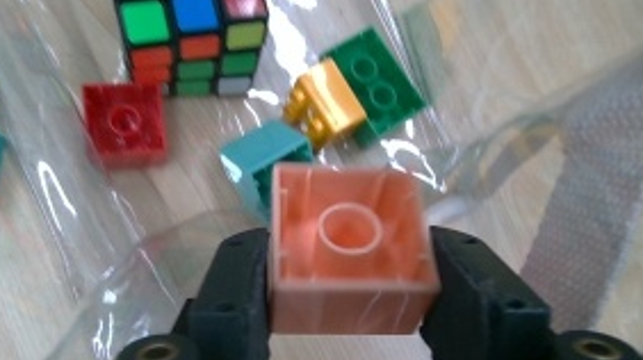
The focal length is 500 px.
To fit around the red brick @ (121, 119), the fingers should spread 1.3 inches.
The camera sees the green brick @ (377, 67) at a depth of 9.3 inches.
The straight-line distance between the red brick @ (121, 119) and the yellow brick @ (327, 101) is 3.5 inches.
